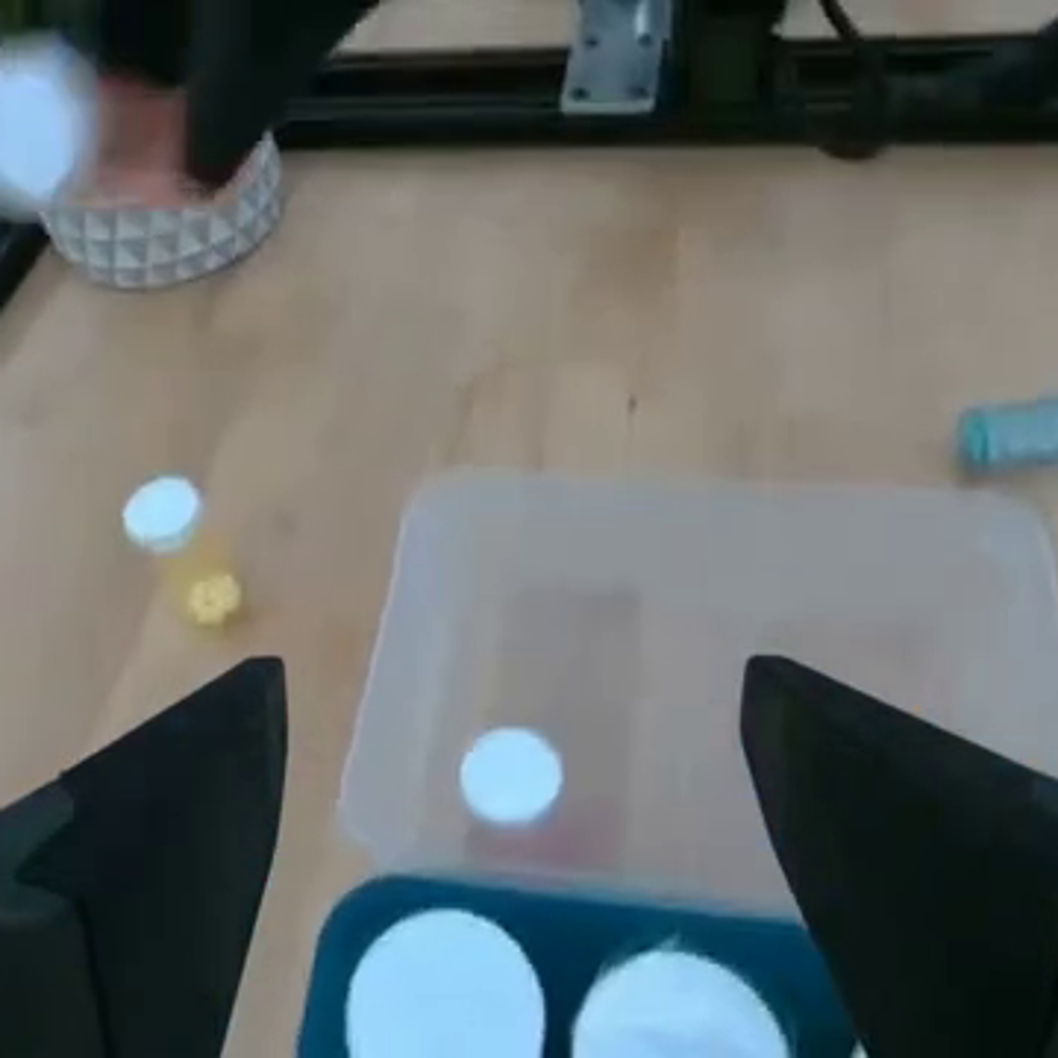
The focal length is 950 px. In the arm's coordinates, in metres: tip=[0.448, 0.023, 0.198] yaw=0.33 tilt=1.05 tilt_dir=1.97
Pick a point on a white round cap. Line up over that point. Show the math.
White round cap: at (515, 765)
Spot straight below the gripper: (558, 1015)
Gap right in the picture ≈ -0.006 m
Gap up in the picture ≈ 0.058 m
Picture right, in the arm's axes = (cos(yaw), sin(yaw)) = (cos(0.33), sin(0.33)) = (0.946, 0.324)
Picture up, in the arm's axes = (-sin(yaw), cos(yaw)) = (-0.324, 0.946)
Move = gap right × picture right + gap up × picture up = -0.006 × (0.946, 0.324) + 0.058 × (-0.324, 0.946) = (-0.024, 0.053) m
Goal = tip + move = (0.448, 0.023) + (-0.024, 0.053) = (0.424, 0.076) m
Distance to move = √((-0.024)² + 0.053²) = 0.058 m
Lined up already (within 0.02 m)? 0.058 ≥ 0.02, so no
